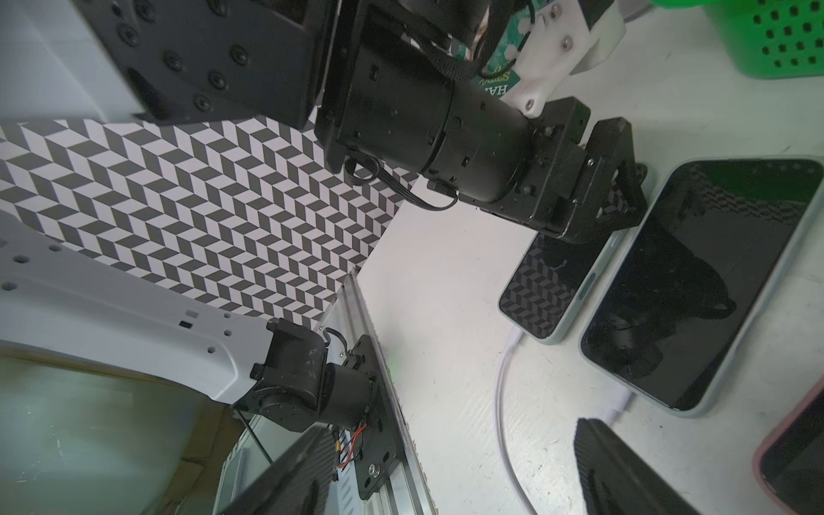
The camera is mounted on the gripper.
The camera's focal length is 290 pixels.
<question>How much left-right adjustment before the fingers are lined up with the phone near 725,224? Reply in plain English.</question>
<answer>Centering the tool tip on the phone near 725,224 calls for a sideways translation of 17.2 cm to the right.</answer>
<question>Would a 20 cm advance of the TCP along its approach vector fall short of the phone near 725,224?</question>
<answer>No</answer>
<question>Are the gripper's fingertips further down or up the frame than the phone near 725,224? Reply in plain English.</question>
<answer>In the frame, the gripper's fingertips appear further down.</answer>
